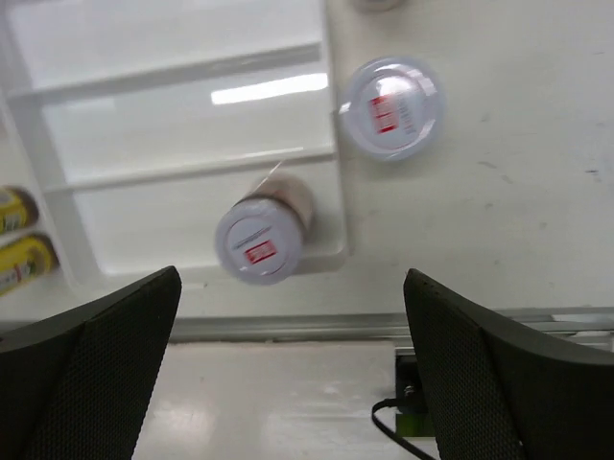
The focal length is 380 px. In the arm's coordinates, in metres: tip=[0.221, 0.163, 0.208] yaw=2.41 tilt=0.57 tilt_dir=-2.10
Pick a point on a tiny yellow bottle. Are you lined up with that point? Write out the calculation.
Tiny yellow bottle: pixel (29, 258)
Spot straight below the gripper: (329, 183)
Gap right in the picture ≈ -0.287 m
Gap up in the picture ≈ -0.074 m
Picture right, in the arm's axes = (cos(yaw), sin(yaw)) = (cos(2.41), sin(2.41)) = (-0.744, 0.668)
Picture up, in the arm's axes = (-sin(yaw), cos(yaw)) = (-0.668, -0.744)
Move = gap right * picture right + gap up * picture up = -0.287 * (-0.744, 0.668) + (-0.074) * (-0.668, -0.744) = (0.263, -0.137) m
Goal = tip + move = (0.221, 0.163) + (0.263, -0.137) = (0.484, 0.026) m
Distance to move = sqrt(0.263^2 + (-0.137)^2) = 0.297 m
Lined up (within 0.02 m)? 0.297 >= 0.02, so no
